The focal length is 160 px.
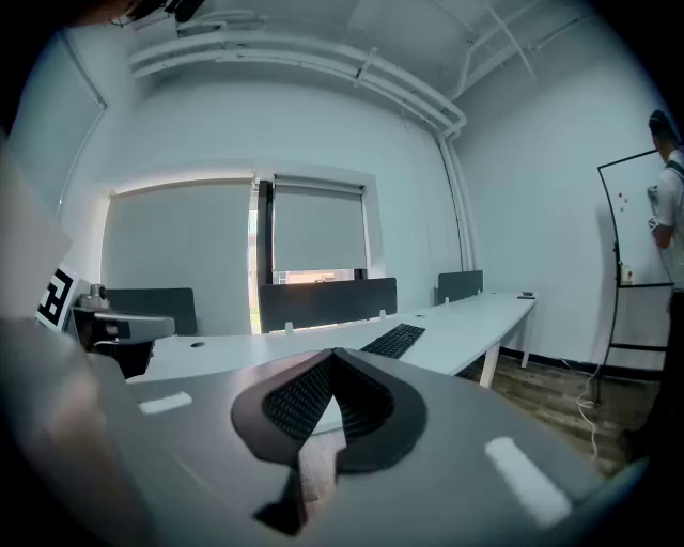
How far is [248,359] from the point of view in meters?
0.470

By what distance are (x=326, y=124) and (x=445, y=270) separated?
1555mm

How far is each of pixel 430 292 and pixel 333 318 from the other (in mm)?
859

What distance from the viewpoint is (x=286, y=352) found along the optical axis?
546 millimetres

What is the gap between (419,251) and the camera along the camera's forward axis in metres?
1.191

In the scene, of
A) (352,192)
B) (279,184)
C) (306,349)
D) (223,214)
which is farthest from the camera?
(352,192)

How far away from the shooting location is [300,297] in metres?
0.775

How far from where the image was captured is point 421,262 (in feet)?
3.914

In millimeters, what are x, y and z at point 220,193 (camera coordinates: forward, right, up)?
(817, -761, 483)

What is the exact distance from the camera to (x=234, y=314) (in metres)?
0.814

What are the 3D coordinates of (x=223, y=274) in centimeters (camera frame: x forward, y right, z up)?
(80.9, -67.9, -2.0)

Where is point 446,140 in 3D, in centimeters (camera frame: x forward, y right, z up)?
(147.8, 130.6, 163.2)

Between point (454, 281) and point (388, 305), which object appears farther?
point (454, 281)

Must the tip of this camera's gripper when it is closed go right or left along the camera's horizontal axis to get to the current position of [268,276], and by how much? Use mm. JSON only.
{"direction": "left", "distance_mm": 472}

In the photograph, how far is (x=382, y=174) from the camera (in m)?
1.104

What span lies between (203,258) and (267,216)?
48.9cm

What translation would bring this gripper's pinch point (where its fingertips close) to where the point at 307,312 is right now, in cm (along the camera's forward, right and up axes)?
(67.7, -16.6, -15.7)

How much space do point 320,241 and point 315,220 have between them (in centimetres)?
15.6

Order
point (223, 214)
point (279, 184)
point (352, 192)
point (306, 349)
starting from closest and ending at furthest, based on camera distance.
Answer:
1. point (306, 349)
2. point (223, 214)
3. point (279, 184)
4. point (352, 192)

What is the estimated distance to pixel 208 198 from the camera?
78.7 cm

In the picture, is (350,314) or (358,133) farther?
(358,133)

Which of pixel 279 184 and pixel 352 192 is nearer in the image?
pixel 279 184

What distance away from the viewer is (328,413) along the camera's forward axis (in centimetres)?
27.5

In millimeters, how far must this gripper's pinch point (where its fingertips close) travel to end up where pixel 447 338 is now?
672

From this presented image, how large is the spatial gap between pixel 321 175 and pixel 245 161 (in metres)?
0.510

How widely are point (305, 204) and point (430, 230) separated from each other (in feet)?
3.413

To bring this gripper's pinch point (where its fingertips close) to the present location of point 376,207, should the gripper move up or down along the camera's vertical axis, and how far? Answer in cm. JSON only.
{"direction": "up", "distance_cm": 50.0}
